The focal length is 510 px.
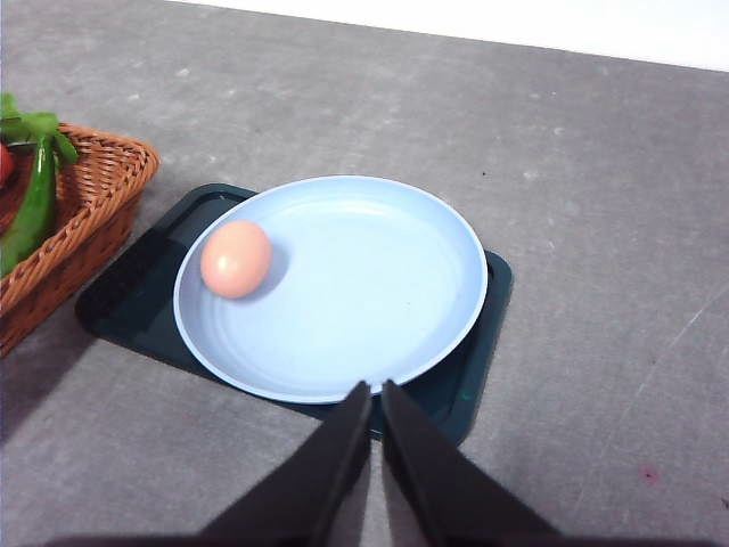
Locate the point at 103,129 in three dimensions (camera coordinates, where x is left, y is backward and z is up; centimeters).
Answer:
(26.5, -50.6, 14.0)

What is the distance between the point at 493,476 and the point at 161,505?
0.558 feet

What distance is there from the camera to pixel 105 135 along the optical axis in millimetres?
387

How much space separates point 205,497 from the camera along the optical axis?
10.36 inches

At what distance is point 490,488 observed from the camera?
7.6 centimetres

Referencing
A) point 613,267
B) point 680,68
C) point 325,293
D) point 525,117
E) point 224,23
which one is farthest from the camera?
point 224,23

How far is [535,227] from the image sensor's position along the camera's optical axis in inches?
16.02

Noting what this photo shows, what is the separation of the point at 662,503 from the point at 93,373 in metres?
0.33

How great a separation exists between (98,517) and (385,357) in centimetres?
17.0

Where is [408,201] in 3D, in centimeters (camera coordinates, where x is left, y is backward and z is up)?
(-2.5, -38.4, 5.3)

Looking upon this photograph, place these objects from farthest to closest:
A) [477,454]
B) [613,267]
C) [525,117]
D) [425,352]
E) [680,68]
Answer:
[680,68]
[525,117]
[613,267]
[425,352]
[477,454]

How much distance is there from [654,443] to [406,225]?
20.8 cm

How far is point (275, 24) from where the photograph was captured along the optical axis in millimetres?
692

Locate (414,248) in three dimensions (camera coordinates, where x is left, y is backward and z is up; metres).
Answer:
(-0.028, -0.370, 0.017)

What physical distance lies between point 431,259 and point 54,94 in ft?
1.53

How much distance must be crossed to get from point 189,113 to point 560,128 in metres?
0.37

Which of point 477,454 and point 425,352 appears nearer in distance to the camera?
point 477,454

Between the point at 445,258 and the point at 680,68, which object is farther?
the point at 680,68

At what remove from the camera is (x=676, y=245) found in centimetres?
39.1

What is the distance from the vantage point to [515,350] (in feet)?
1.07

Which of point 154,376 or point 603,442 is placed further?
point 154,376

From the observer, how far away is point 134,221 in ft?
1.35

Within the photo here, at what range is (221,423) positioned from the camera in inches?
11.47
